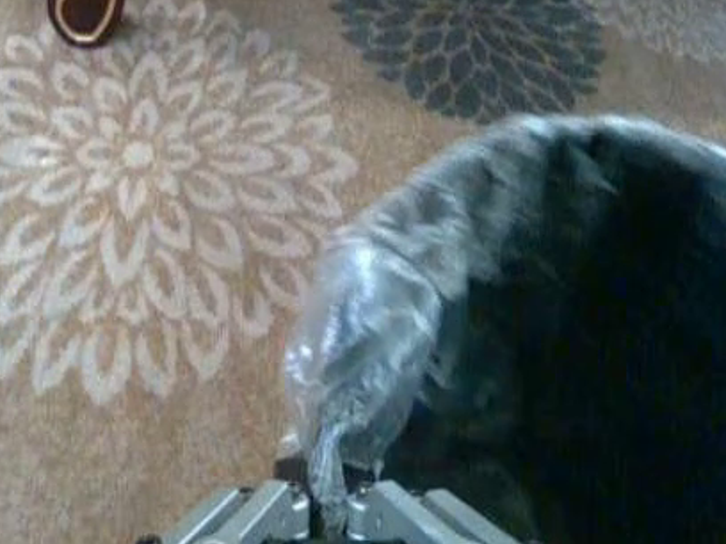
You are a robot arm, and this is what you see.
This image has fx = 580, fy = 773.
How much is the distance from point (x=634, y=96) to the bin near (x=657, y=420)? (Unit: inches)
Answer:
23.6 inches
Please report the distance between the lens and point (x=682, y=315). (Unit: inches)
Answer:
10.0 inches
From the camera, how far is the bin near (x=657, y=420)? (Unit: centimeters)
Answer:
25.9 centimeters
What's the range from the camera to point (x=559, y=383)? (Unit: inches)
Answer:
10.2 inches
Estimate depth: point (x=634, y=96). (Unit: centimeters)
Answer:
77.5 centimeters
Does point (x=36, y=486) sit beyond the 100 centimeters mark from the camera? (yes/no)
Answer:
no
